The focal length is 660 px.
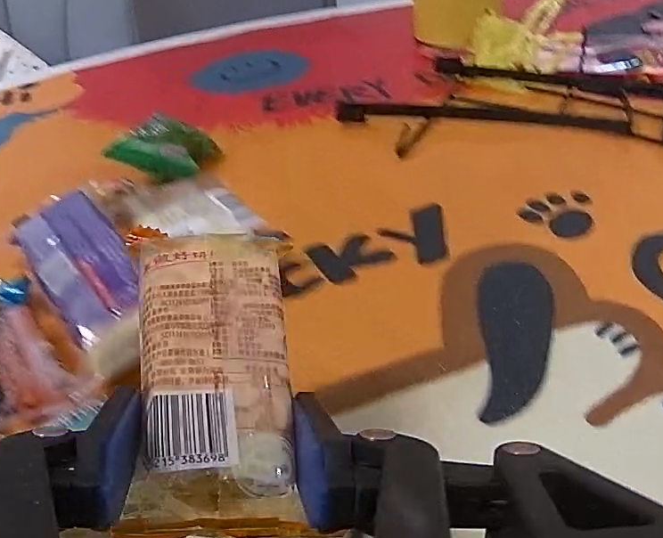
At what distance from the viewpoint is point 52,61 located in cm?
103.8

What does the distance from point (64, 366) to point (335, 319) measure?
0.378ft

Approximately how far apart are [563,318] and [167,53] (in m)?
0.445

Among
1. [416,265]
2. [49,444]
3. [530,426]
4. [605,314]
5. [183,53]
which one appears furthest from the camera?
[183,53]

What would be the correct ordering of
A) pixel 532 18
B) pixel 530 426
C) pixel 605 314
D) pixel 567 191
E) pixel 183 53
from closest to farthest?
pixel 530 426 < pixel 605 314 < pixel 567 191 < pixel 532 18 < pixel 183 53

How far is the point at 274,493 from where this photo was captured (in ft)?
0.429

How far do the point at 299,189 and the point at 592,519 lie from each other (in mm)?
305

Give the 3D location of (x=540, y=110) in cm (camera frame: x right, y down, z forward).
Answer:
(14.6, -10.6, 43.4)

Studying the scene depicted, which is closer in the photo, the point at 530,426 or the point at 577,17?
the point at 530,426

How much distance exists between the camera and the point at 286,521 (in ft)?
0.436

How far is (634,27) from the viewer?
1.913 feet

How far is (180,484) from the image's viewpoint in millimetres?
129

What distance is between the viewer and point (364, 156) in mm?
398

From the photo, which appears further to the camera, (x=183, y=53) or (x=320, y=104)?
(x=183, y=53)

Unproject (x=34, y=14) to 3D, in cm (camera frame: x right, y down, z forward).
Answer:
(-50.1, -44.2, 100.9)

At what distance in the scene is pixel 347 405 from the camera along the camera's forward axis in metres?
0.249

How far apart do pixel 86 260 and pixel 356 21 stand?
17.16 inches

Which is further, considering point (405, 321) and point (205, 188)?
point (205, 188)

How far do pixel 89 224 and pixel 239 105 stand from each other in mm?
214

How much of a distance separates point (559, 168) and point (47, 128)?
14.37 inches

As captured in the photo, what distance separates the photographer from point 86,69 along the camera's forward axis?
1.862 feet

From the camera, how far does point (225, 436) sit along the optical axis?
13.3 centimetres

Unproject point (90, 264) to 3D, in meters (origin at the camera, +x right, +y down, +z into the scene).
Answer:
(-0.100, -0.002, 0.266)
